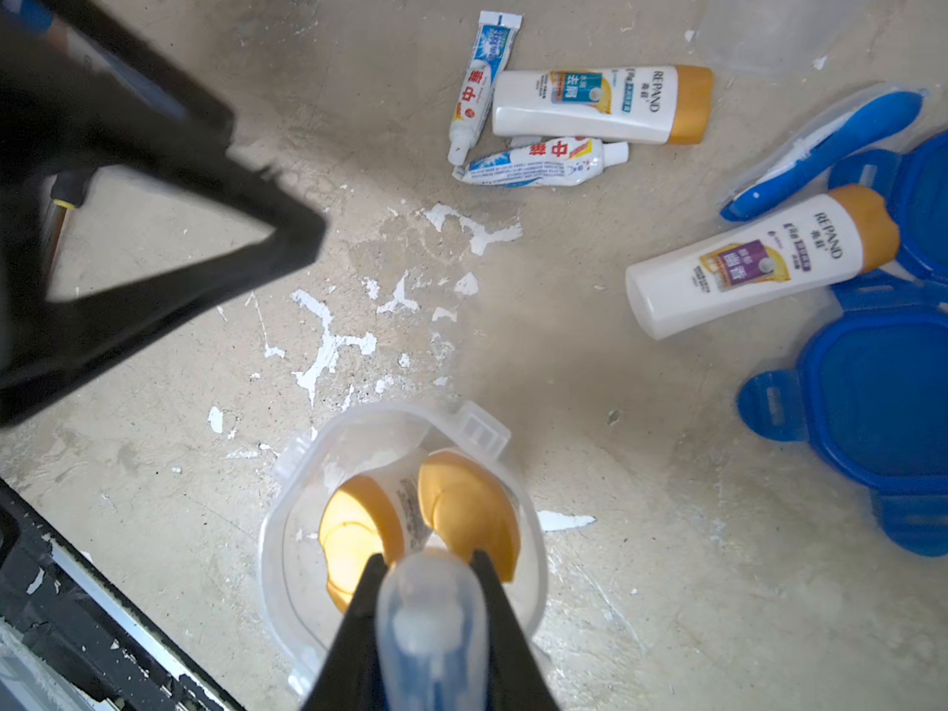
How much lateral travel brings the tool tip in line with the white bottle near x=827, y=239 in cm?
19.5 cm right.
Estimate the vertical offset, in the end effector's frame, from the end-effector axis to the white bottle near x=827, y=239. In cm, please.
3.8 cm up.
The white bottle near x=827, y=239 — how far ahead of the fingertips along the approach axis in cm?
~14.0 cm.
